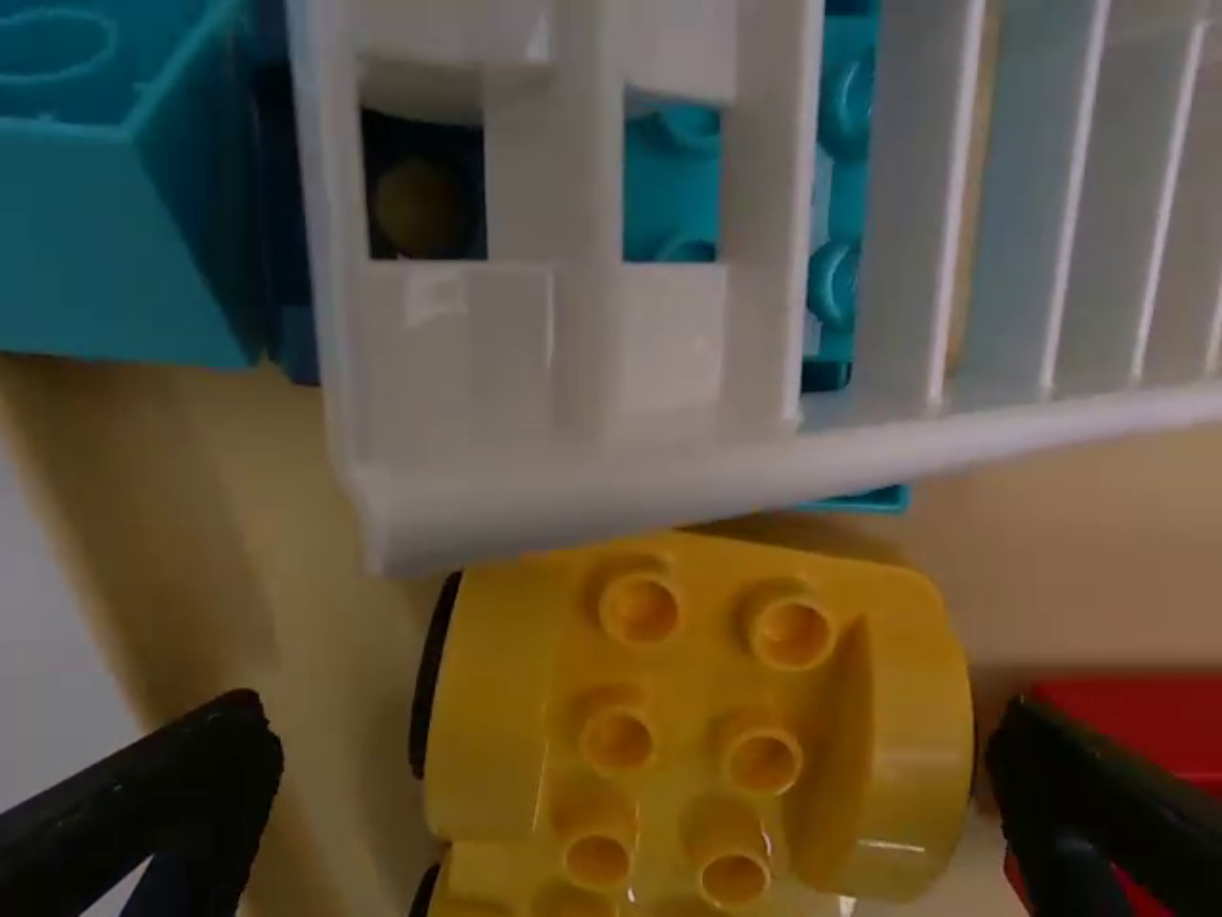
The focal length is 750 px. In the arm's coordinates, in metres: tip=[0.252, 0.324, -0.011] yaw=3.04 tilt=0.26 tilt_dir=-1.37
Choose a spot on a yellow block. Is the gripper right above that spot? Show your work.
Yellow block: at (684, 721)
Going straight down, the gripper lands at: (631, 736)
Error right in the image ≈ 0.007 m
Error up in the image ≈ 0.007 m
Image right, in the arm's axes = (cos(yaw), sin(yaw)) = (cos(3.04), sin(3.04)) = (-0.995, 0.101)
Image up, in the arm's axes = (-sin(yaw), cos(yaw)) = (-0.101, -0.995)
Move = error right × image right + error up × image up = 0.007 × (-0.995, 0.101) + 0.007 × (-0.101, -0.995) = (-0.008, -0.006) m
New position = tip + move = (0.252, 0.324) + (-0.008, -0.006) = (0.244, 0.318) m
Length of the move = √((-0.008)² + (-0.006)²) = 0.010 m
Lined up (within 0.02 m)? 0.010 < 0.02, so yes
